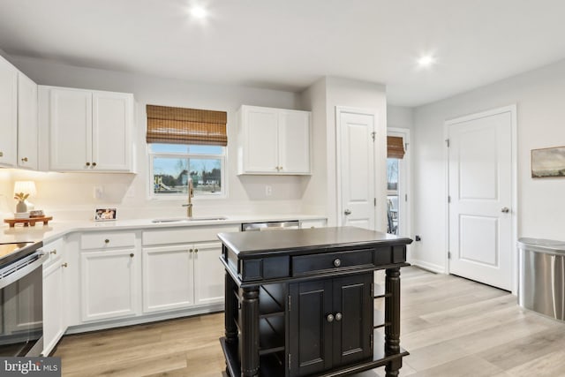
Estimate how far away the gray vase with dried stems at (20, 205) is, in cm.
269.9
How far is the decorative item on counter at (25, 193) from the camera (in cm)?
278.5
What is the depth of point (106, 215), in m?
3.100
